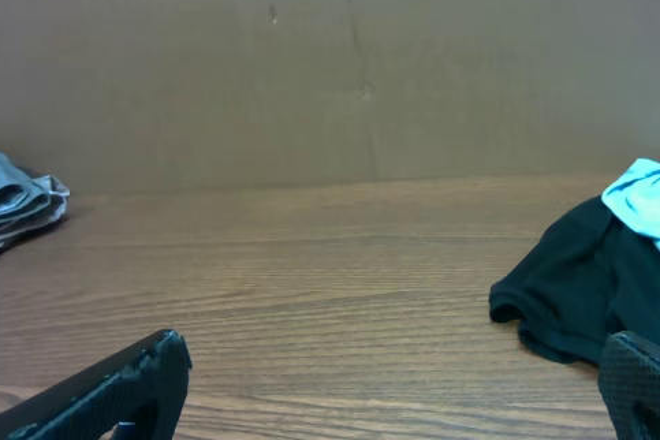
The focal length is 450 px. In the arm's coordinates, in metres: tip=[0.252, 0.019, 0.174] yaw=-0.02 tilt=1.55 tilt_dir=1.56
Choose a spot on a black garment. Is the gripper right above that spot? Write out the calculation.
Black garment: at (584, 290)
Going straight down, the gripper lands: below the picture
Offset right in the picture ≈ 0.136 m
Offset up in the picture ≈ 0.218 m
Picture right, in the arm's axes = (cos(yaw), sin(yaw)) = (cos(-0.02), sin(-0.02)) = (1.000, -0.020)
Picture up, in the arm's axes = (-sin(yaw), cos(yaw)) = (0.020, 1.000)
Move = offset right × picture right + offset up × picture up = 0.136 × (1.000, -0.020) + 0.218 × (0.020, 1.000) = (0.140, 0.215) m
Goal = tip + move = (0.252, 0.019) + (0.140, 0.215) = (0.392, 0.234) m
Distance to move = √(0.140² + 0.215²) = 0.257 m
Lined up (within 0.02 m)? 0.257 ≥ 0.02, so no
